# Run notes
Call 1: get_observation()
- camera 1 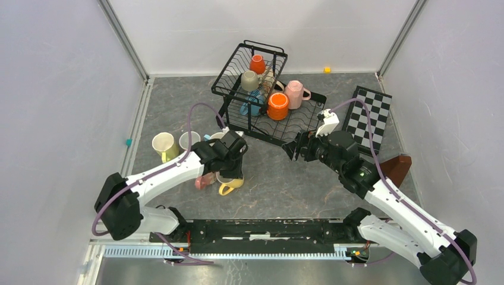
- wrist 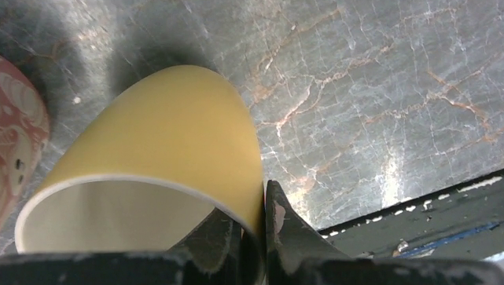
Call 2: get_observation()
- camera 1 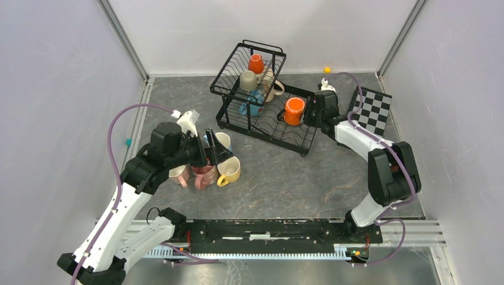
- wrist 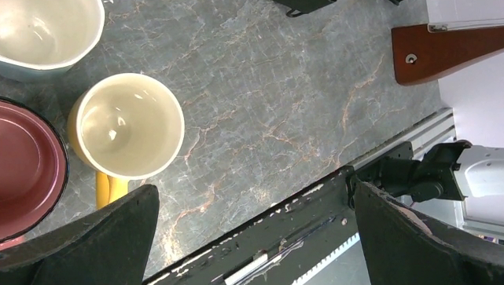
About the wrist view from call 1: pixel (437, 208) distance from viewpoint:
31 cm
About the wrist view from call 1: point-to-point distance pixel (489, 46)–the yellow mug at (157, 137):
25 cm
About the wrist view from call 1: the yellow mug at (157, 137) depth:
10 cm
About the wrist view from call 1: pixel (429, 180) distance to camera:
29 cm
